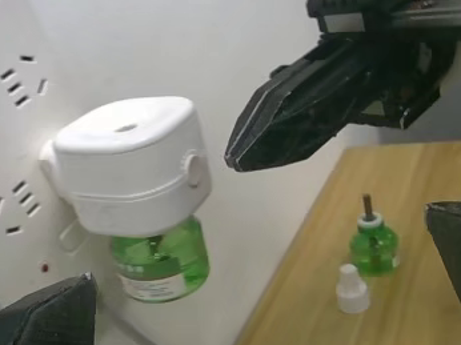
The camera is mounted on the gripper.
### A gripper starting at the camera moves straight at a fixed speed. Which of the green liquid bottle at [163, 268] or the small white cap at [353, 293] takes more time to reach?
The small white cap

### Which way should I push the green liquid bottle at [163, 268] to get it closer to the small white cap at [353, 293]: right or left, from the camera's view?
Right

### Cutting the print down the middle and keeping only the left piece, would you still have most of the small white cap at [353, 293]?
No

### Assuming they are the same real size, which would fill less of this camera's frame, the small white cap at [353, 293] or the green liquid bottle at [163, 268]?
The small white cap

